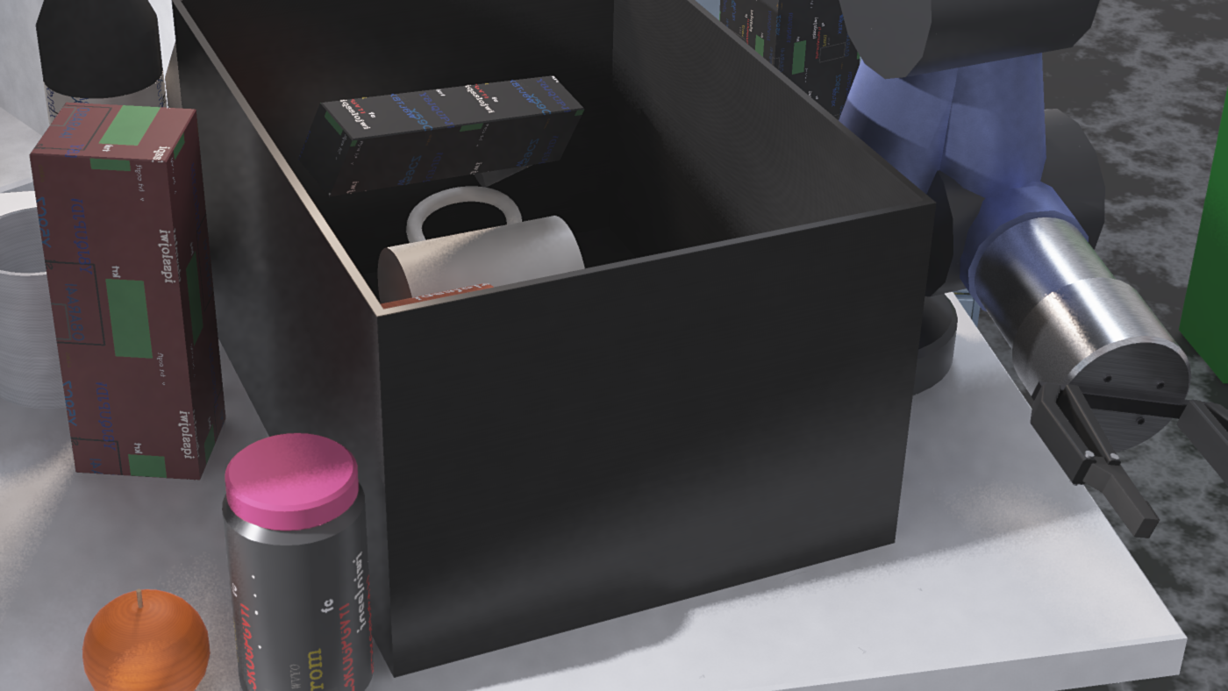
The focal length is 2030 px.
Input: camera to the box near (438, 133) distance pls
[cm] Roughly is fine.
Output: approx. 121 cm
Input: camera to the jar near (298, 566) distance pls
[cm] Roughly is fine.
Output: approx. 97 cm
Input: camera to the spot at (1002, 353) distance pls
[cm] Roughly is fine.
Output: approx. 246 cm
Input: camera to the spot at (327, 420) distance pls
[cm] Roughly is fine.
Output: approx. 107 cm
Input: camera to the spot at (320, 666) distance pls
[cm] Roughly is fine.
Output: approx. 100 cm
Input: camera to the spot at (577, 329) distance pls
[cm] Roughly is fine.
Output: approx. 99 cm
Input: From the camera's point of view, is the spot at (862, 159) or the spot at (646, 69) farther away?
Output: the spot at (646, 69)
